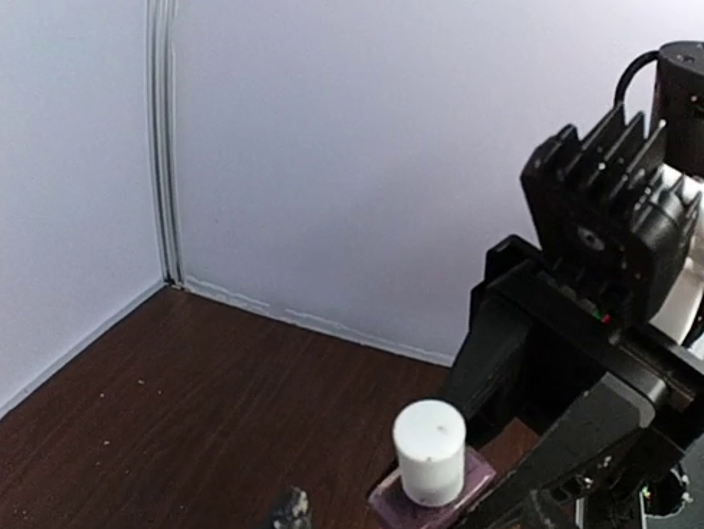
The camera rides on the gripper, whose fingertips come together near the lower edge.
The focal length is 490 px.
Operator: Distance, please: fingertips to the white cap at pixel (429, 428).
A) 3.8 centimetres
B) 1.9 centimetres
Robot: B)
